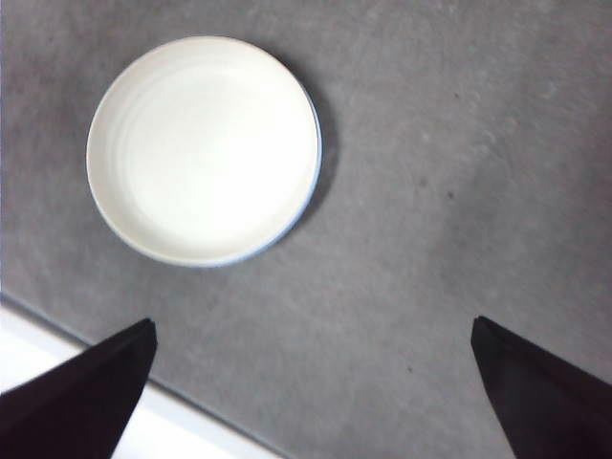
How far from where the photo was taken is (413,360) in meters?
0.350

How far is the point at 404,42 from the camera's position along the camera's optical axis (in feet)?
1.258

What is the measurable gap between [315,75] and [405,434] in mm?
316

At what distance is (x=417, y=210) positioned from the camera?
363 mm

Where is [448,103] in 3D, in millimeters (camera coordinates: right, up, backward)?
(116, 107, -370)

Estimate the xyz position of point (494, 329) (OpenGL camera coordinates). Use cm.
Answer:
(4.6, -2.6, -11.1)

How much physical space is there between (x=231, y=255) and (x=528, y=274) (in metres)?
0.240

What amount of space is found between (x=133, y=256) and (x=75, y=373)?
1.101ft

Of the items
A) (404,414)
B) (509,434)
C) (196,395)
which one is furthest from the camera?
(196,395)

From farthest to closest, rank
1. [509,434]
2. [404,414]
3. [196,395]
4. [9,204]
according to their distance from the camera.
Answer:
[9,204]
[196,395]
[404,414]
[509,434]

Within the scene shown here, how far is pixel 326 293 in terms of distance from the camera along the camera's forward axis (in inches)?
14.46

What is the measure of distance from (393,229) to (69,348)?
31.7 cm

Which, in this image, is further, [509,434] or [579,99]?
[579,99]

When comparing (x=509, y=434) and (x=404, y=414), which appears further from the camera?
(x=404, y=414)

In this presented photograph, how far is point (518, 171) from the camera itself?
0.354 m

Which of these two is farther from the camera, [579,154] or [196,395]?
[196,395]

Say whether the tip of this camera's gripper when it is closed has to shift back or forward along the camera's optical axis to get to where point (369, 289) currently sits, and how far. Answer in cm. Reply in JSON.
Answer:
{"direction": "forward", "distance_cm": 23.8}

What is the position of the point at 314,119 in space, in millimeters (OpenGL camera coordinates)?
(0, 92, -363)

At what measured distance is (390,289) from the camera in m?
0.359

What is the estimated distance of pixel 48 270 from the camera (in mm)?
415

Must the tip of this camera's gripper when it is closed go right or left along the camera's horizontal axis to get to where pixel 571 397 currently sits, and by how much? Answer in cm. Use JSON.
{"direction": "right", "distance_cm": 4.7}

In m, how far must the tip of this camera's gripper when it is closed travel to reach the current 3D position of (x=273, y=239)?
0.237

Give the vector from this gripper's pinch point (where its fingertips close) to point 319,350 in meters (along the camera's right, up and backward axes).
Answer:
(0.004, -0.073, -0.239)

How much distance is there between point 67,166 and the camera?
1.401 ft

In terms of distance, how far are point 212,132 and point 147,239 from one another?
11.1 cm

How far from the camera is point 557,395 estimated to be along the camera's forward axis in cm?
8.5

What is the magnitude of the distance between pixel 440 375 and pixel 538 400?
272mm
